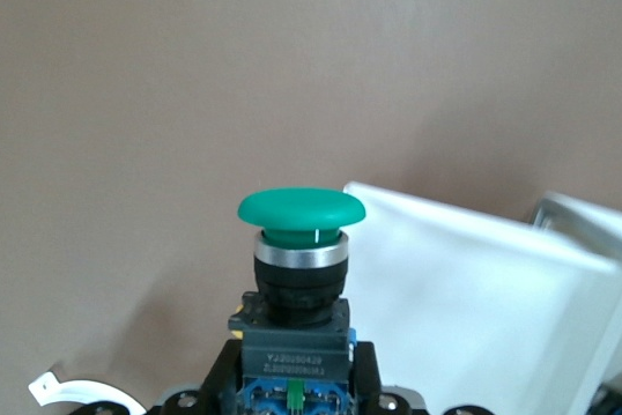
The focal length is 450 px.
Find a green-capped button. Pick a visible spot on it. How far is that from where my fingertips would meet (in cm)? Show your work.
Where the fingertips would meet: pixel (301, 368), depth ~ 16.4 cm
Green-capped button: pixel (298, 217), depth ~ 13.1 cm
Forward = object depth - fingertip depth = 13.1 - 16.4 = -3.3 cm
Right of the fingertips ~ 0.1 cm
Down from the fingertips ~ -5.6 cm
Straight-line distance = sqrt(forward**2 + right**2 + down**2) = sqrt((-3.3)**2 + 0.1**2 + (-5.6)**2) = 6.5 cm
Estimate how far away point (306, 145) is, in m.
0.39
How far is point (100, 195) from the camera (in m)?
0.42
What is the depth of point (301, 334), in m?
0.13
